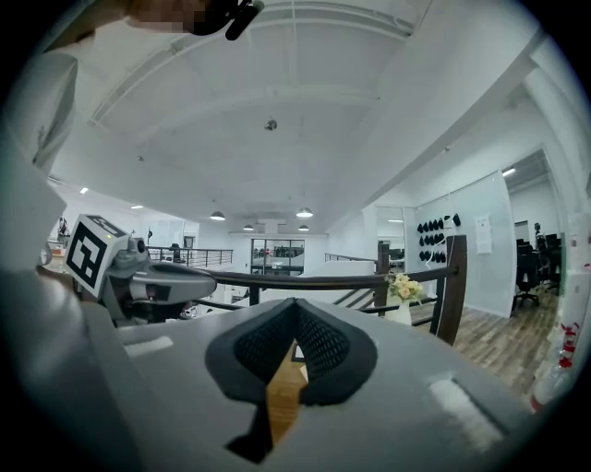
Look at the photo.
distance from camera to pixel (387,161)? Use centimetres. 166.0
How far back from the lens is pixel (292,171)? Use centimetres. 368.5
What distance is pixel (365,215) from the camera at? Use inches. 127.1
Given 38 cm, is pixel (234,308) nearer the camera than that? No
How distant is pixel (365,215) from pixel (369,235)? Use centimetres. 51.5
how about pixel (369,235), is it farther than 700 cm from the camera No
